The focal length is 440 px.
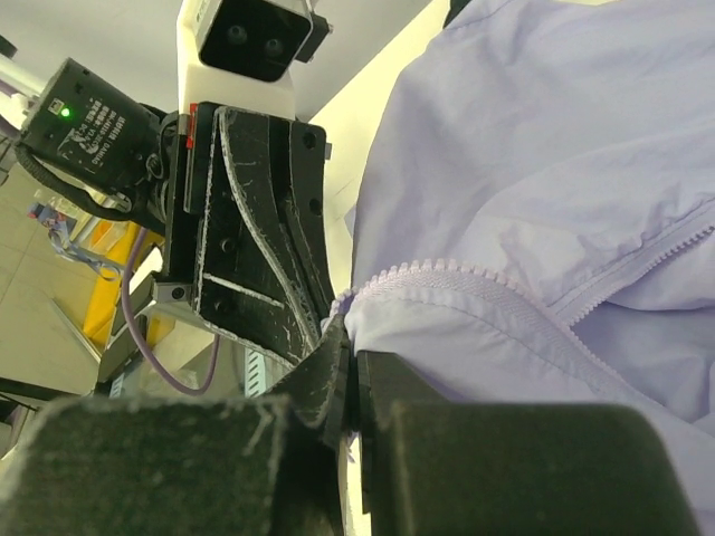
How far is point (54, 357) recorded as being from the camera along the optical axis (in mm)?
2415

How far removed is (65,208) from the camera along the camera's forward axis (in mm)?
2023

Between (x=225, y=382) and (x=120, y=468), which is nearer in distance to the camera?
(x=120, y=468)

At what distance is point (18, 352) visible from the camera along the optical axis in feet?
7.59

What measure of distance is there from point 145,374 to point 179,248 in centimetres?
61.9

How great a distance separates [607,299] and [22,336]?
9.601 ft

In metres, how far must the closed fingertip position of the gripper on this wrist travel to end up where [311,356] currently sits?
0.05

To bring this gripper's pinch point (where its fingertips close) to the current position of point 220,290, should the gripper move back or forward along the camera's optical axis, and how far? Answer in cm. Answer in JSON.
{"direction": "forward", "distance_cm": 5.9}

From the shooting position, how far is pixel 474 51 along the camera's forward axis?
0.36m

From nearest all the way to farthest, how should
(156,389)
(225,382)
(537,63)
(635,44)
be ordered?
(635,44) < (537,63) < (225,382) < (156,389)

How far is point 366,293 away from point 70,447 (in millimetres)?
95

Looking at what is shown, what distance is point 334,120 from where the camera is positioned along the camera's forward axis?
62.1 cm

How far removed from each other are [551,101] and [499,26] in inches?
3.66

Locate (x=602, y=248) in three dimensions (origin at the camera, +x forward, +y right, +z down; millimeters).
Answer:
(242, 136, -13)

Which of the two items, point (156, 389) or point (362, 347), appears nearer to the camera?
point (362, 347)

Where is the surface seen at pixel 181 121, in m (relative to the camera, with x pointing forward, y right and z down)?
(0.194, -0.080, -0.067)

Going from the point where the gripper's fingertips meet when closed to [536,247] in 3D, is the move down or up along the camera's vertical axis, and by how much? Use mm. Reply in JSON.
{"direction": "up", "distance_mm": 32}

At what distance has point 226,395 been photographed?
50.8 centimetres

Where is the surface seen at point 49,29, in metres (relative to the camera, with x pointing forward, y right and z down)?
(0.585, -0.420, -0.328)

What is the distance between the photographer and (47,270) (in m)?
2.62

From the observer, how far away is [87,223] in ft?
6.70

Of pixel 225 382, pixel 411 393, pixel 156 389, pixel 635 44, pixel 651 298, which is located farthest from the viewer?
pixel 156 389

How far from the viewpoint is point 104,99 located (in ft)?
0.77

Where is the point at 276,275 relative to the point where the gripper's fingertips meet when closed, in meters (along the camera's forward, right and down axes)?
(0.028, -0.032, -0.016)

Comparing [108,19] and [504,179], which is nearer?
[504,179]

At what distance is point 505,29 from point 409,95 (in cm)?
9.4
